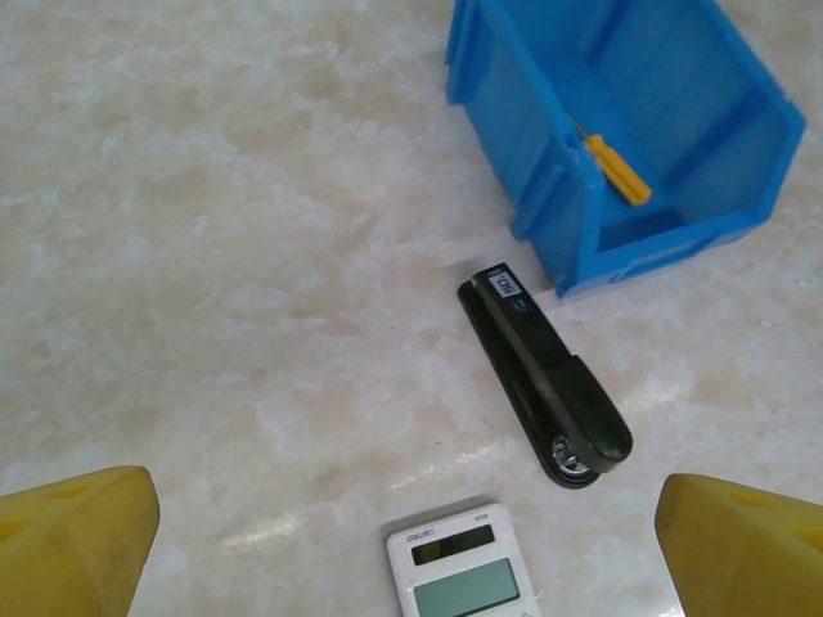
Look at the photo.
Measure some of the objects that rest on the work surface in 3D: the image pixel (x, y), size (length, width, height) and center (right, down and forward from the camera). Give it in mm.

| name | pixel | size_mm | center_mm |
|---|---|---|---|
| black stapler | [576, 433] | [154, 37, 64] | [81, 40, 327] |

